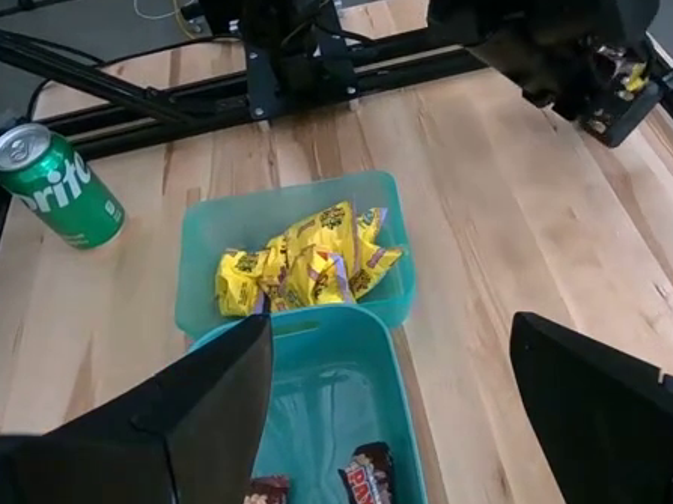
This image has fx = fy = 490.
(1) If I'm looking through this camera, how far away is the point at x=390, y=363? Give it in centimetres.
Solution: 32.8 cm
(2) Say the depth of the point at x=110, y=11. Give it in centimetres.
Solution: 244.7 cm
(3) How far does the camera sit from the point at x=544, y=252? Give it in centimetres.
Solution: 42.7 cm
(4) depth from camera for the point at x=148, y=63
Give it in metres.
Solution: 0.679 m
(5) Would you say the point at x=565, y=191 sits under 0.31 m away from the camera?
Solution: no
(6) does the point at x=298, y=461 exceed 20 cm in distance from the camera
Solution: yes
